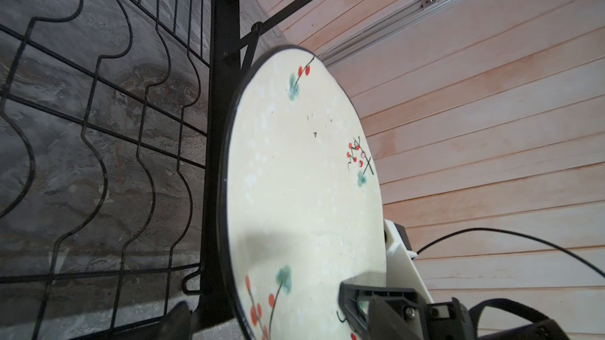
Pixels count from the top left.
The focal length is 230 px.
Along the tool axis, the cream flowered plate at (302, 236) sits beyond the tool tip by 48 millimetres.
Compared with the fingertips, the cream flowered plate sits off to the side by 16 millimetres to the right.
